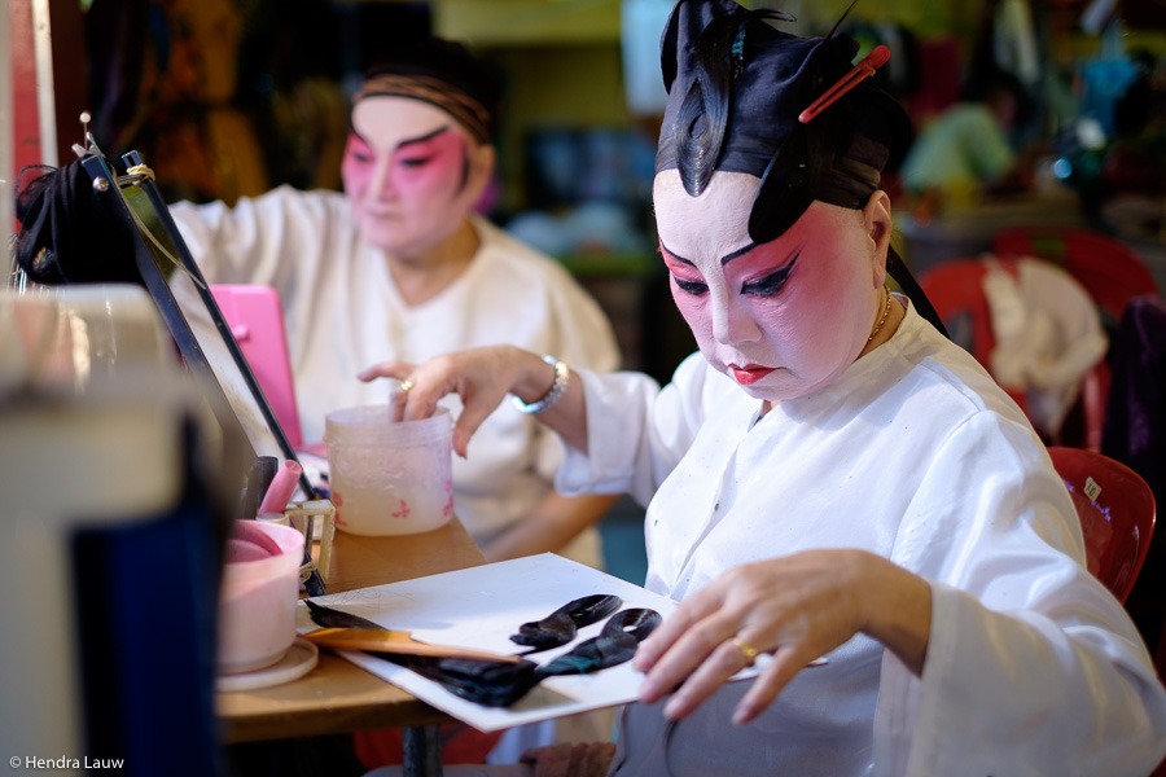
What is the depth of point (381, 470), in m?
1.12
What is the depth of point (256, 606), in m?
0.72
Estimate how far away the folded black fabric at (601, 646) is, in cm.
76.8
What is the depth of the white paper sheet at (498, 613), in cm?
84.0
